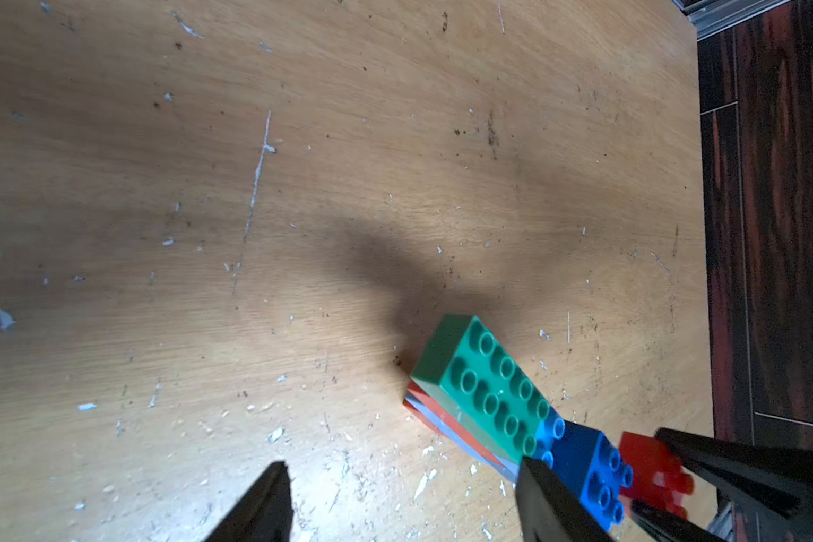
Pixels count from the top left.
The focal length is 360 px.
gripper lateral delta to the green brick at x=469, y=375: right by 3 centimeters
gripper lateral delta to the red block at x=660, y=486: right by 13 centimeters
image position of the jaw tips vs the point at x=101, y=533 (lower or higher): higher
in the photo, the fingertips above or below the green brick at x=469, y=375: below
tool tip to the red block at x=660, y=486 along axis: 5 centimeters
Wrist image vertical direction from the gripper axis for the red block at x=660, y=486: down
